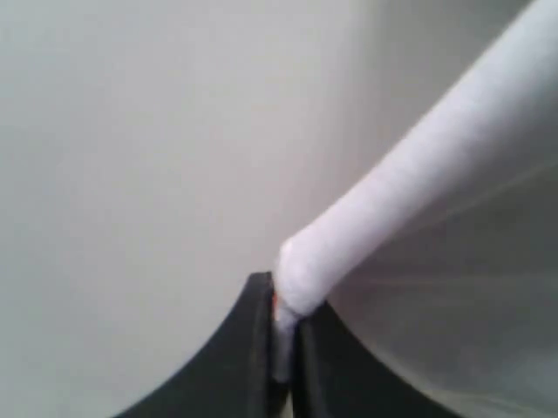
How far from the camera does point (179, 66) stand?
499 mm

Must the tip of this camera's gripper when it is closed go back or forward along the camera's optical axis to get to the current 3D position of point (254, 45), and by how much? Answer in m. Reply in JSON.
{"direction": "forward", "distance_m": 0.373}

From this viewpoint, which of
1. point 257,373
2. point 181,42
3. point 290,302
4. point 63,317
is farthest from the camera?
point 63,317

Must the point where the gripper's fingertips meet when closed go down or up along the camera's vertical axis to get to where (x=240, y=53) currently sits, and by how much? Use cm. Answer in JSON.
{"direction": "up", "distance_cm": 18.9}

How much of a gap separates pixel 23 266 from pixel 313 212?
412 mm

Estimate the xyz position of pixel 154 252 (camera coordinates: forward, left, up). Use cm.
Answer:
(61.4, 17.5, -8.9)

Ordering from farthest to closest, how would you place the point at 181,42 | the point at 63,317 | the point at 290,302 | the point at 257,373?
1. the point at 63,317
2. the point at 181,42
3. the point at 290,302
4. the point at 257,373

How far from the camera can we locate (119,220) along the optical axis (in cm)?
58.5

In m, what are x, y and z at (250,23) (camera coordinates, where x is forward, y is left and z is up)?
(0.481, 0.030, 0.186)

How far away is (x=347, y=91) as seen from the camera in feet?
1.745

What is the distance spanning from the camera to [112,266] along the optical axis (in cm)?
61.7

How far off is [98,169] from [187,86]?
160mm

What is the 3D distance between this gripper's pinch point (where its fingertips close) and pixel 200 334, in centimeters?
61.5

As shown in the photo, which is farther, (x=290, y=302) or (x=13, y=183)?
(x=13, y=183)

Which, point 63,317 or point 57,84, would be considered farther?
point 63,317

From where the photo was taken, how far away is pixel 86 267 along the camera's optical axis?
613 millimetres

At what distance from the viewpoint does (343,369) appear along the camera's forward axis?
0.072m

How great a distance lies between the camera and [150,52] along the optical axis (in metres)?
0.489

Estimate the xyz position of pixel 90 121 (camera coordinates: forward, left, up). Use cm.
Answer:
(51.9, 22.4, 8.2)

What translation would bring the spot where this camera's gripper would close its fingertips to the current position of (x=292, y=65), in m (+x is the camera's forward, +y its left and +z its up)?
(0.389, -0.016, 0.179)

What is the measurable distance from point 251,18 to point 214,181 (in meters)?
0.209

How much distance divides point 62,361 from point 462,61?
2.252ft

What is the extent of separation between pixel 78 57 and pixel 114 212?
203 millimetres

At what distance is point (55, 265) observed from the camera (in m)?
0.608

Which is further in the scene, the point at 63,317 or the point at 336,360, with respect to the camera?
the point at 63,317

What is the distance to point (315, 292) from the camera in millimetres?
101

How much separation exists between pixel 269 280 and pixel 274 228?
0.511m
